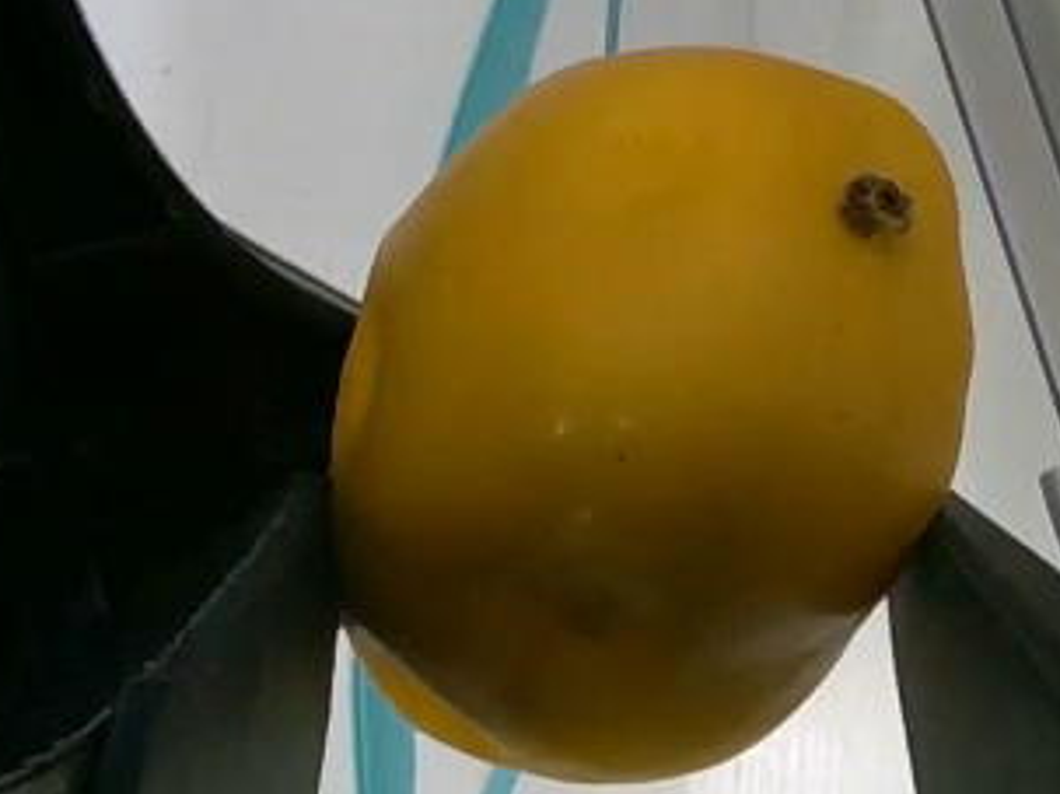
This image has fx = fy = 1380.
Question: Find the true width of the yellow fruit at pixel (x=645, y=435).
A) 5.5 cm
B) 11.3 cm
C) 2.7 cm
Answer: A) 5.5 cm

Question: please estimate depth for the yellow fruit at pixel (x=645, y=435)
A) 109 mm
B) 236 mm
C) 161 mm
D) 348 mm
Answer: A) 109 mm

